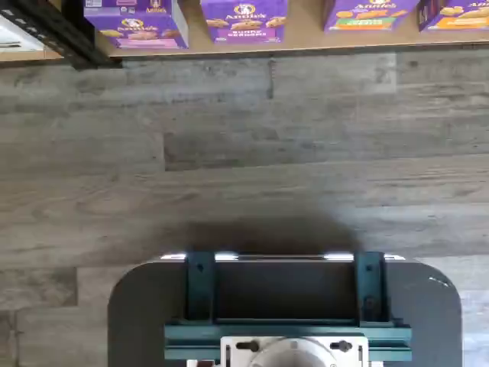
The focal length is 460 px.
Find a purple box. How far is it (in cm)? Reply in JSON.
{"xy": [133, 23], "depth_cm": 75.3}
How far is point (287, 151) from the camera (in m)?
0.986
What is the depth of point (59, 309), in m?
0.998
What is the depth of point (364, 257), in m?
0.625
